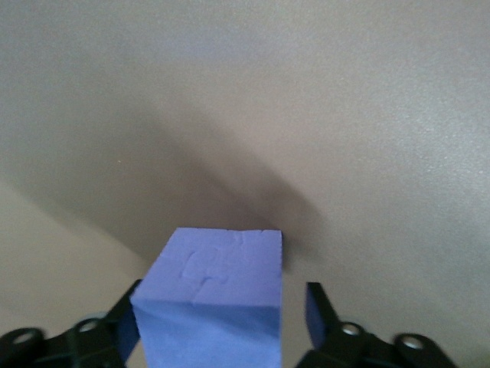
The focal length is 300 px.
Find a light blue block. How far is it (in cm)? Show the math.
Pixel: (207, 300)
Opposite edges: (131, 297), (280, 297)
Apparent span = 280 - 131 = 149 px
Actual span ≈ 6.0 cm
Distance from the camera = focal length · actual span / apparent span = 300 · 6.0 / 149 = 12.1 cm
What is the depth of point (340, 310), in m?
0.180
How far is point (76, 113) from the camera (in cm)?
15.8
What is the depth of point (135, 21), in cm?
13.7
